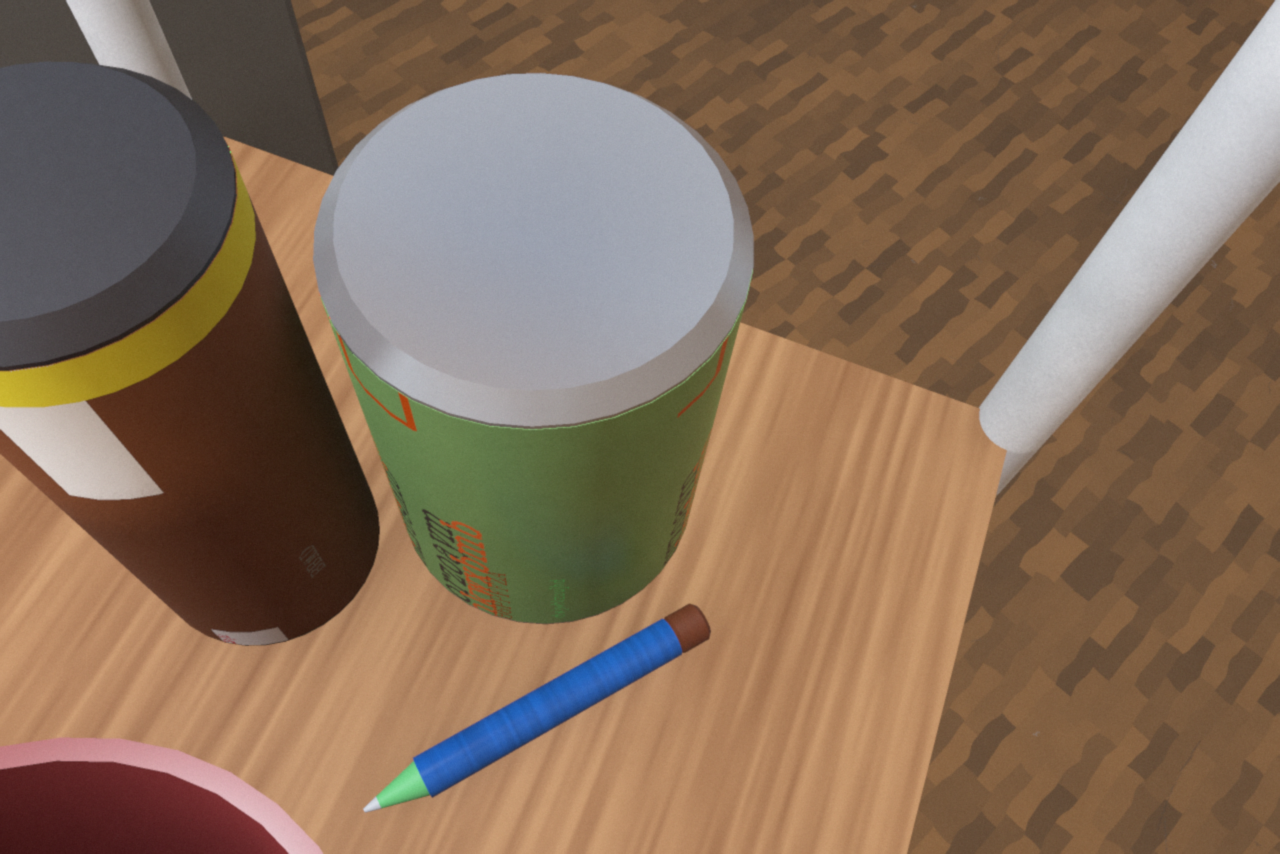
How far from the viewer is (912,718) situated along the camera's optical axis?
0.246 m

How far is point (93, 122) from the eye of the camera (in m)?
0.144

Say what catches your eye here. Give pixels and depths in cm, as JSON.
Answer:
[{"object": "pen", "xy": [546, 707], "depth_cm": 23.3}]

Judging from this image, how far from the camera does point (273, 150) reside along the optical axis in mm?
519

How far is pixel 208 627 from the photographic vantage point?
0.230m

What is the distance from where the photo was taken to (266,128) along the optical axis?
1.661 feet

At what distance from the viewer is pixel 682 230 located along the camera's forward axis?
17.2cm

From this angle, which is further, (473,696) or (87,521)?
(473,696)

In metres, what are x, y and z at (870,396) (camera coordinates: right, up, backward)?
(0.064, 0.009, -0.287)

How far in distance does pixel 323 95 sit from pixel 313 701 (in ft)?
1.967

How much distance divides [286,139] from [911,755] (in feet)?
1.417

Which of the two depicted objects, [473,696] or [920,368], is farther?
[920,368]

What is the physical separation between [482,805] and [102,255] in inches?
5.87

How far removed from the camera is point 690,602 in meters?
0.256

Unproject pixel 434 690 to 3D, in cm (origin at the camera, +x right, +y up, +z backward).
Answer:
(-4.8, -6.2, -24.3)

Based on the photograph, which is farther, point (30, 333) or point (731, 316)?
point (731, 316)

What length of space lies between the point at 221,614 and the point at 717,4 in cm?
70.8

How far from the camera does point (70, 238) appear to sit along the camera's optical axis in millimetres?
135
